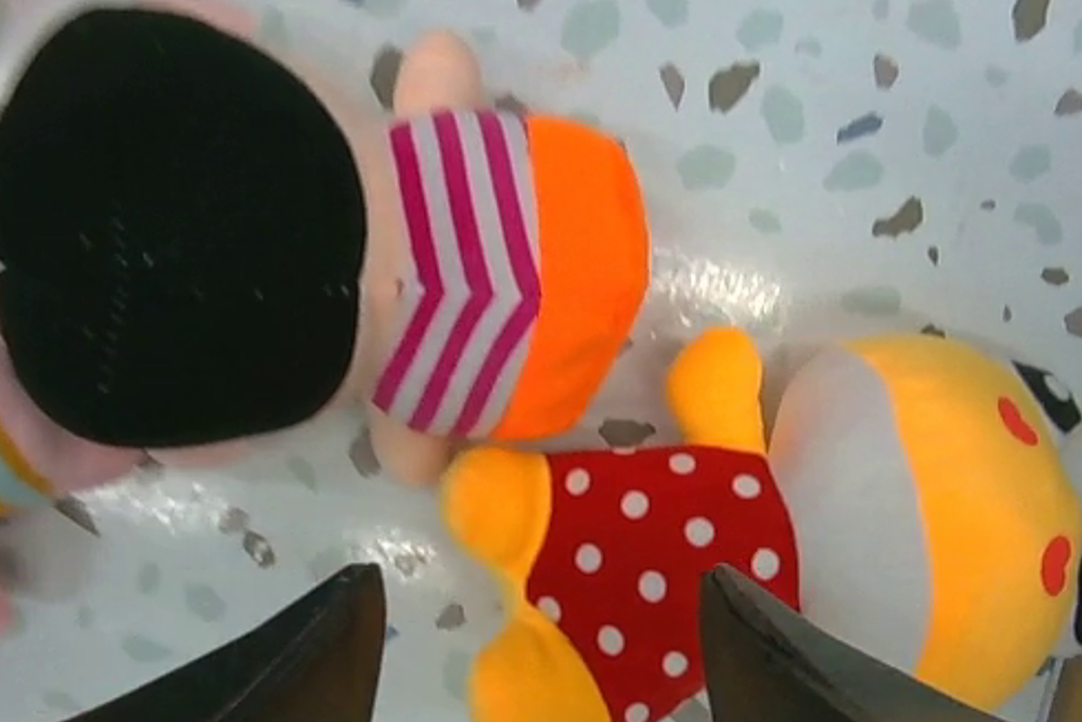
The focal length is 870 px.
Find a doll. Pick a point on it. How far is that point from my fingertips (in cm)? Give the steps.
Where the fingertips would meet: at (537, 581), depth ≈ 14.9 cm
Doll: at (908, 508), depth ≈ 22.6 cm
Forward = object depth − fingertip depth = 22.6 − 14.9 = 7.7 cm
Right of the fingertips ≈ 9.6 cm
Down from the fingertips ≈ -1.0 cm
Total distance = √(forward² + right² + down²) = √(7.7² + 9.6² + (-1.0)²) = 12.3 cm
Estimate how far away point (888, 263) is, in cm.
29.8
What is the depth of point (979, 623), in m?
0.23
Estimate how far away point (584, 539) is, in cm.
25.0
